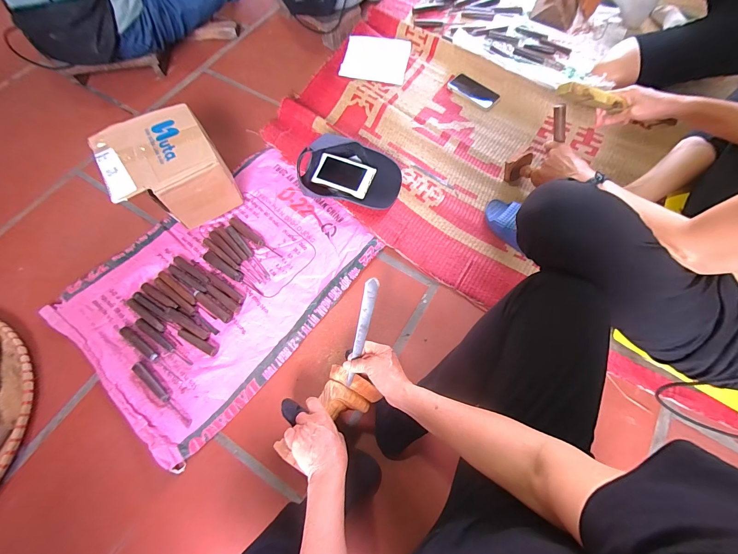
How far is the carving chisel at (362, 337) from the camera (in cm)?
54.6
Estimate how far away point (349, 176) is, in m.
0.788
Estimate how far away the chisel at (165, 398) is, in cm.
66.0
